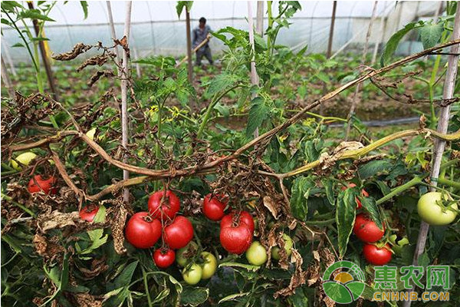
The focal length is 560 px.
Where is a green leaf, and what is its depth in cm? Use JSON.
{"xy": [345, 218], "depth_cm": 92.4}
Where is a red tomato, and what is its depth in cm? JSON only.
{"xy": [142, 230], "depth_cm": 94.9}
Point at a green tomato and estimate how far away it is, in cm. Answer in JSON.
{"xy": [436, 209], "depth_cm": 98.2}
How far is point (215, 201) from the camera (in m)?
1.001
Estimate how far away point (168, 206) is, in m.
0.975
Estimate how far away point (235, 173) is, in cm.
97.6
